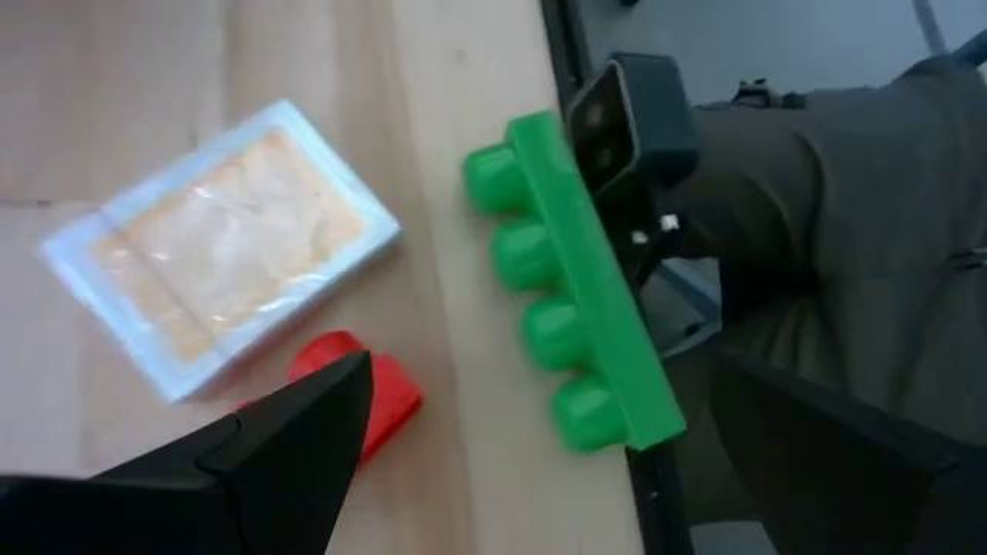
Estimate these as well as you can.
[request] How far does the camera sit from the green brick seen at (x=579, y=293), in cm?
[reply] Seen from the camera, the green brick seen at (x=579, y=293) lies at a depth of 17.6 cm.
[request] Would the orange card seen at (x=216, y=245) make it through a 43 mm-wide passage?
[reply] nope
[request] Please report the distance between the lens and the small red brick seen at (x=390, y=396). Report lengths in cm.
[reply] Looking through the camera, the small red brick seen at (x=390, y=396) is about 16.5 cm away.
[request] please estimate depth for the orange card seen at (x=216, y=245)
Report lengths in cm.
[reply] In camera coordinates, the orange card seen at (x=216, y=245) has a depth of 16.8 cm.
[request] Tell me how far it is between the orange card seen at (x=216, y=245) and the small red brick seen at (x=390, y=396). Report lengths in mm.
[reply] The 3D distance between the orange card seen at (x=216, y=245) and the small red brick seen at (x=390, y=396) comes to 78 mm.
